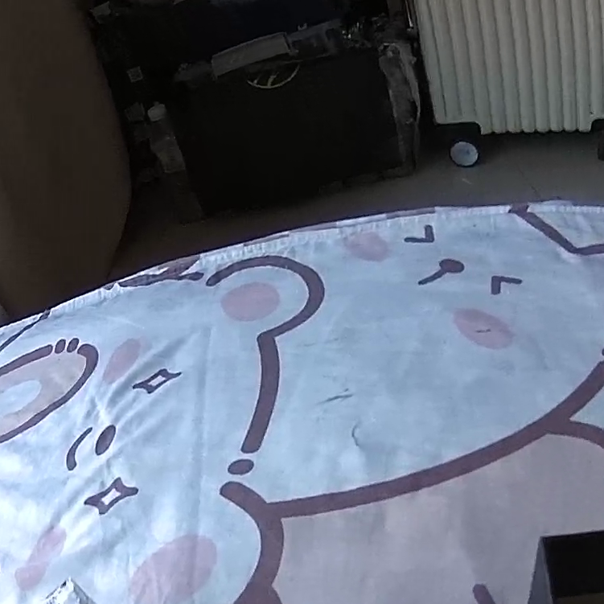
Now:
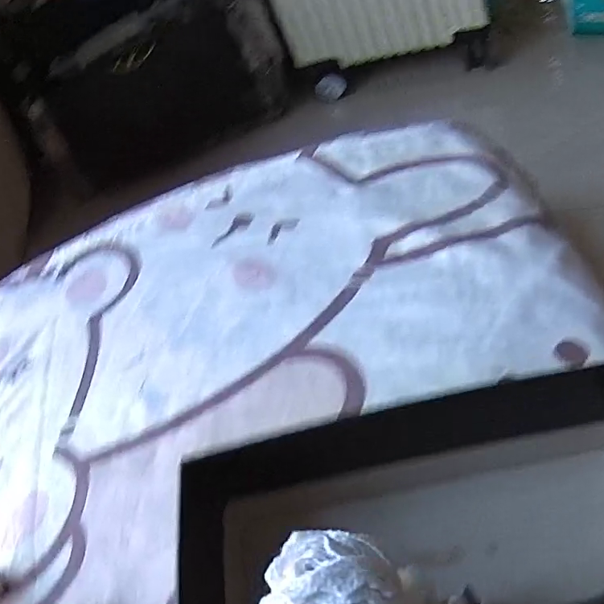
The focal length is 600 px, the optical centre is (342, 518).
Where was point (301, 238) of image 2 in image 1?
[530, 298]
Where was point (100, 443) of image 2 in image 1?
[296, 490]
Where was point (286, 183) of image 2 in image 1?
[499, 236]
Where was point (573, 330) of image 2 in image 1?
out of view
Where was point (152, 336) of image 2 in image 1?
[357, 373]
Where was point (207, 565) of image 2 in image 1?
out of view
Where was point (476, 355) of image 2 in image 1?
out of view
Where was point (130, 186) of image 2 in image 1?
[242, 215]
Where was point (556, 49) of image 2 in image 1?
out of view
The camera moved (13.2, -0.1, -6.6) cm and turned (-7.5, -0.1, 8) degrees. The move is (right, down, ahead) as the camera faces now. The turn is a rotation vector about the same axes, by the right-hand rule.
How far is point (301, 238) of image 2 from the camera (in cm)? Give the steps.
Match in image 1: (530, 298)
Lens distortion: too large to triangulate
Depth by eye: about 40.8 cm
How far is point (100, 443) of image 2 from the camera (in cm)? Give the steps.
Match in image 1: (296, 490)
Lens distortion: too large to triangulate
Depth by eye: about 36.9 cm
